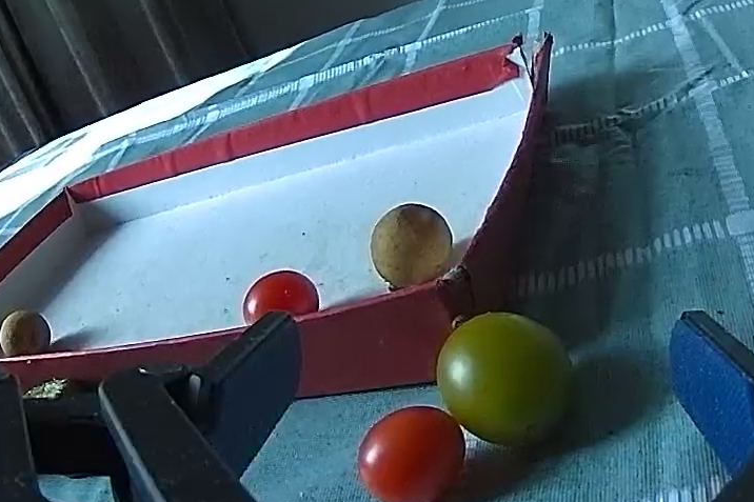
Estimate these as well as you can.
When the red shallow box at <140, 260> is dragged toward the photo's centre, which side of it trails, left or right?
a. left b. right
a

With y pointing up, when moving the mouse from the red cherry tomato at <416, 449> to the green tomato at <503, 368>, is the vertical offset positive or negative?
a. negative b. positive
b

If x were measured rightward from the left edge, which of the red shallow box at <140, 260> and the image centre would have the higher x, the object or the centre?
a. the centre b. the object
a

